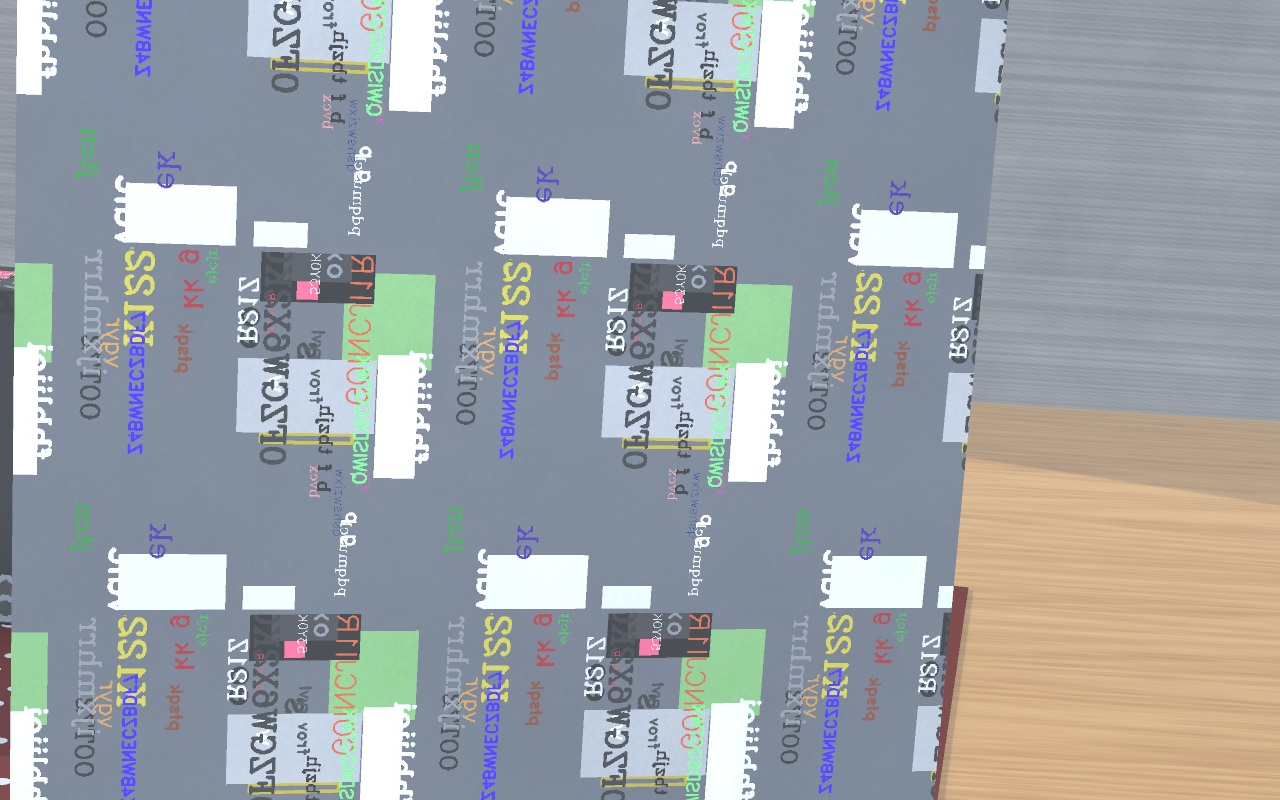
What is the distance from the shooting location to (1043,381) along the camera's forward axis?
1.115 metres

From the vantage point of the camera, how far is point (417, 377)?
378mm

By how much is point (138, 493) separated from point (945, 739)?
0.269 m

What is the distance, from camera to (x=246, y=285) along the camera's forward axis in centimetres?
36.9

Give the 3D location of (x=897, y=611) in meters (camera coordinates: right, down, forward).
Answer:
(0.044, 0.036, 0.405)

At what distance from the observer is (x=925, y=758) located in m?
0.412

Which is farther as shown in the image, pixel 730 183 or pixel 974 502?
pixel 974 502

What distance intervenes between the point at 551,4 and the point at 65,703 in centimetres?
13.6

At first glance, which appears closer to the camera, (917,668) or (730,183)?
(730,183)

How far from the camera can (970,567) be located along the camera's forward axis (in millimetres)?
742

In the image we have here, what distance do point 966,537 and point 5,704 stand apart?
339mm

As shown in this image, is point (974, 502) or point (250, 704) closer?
point (250, 704)

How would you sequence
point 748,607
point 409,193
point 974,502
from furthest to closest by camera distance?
point 974,502, point 748,607, point 409,193

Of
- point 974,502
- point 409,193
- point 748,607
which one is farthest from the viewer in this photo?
point 974,502

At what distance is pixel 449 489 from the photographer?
383 mm

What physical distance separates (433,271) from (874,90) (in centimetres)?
7.8

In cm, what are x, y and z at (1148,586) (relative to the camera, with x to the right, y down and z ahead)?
(15.9, 5.8, 73.3)

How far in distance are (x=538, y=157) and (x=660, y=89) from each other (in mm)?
22

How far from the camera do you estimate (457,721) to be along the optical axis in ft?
1.285

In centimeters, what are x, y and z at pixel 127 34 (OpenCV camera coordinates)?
(-7.8, -5.6, 35.7)

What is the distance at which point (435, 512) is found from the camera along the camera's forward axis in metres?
0.383

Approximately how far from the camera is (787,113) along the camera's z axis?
1.252 ft

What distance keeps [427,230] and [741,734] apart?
103mm
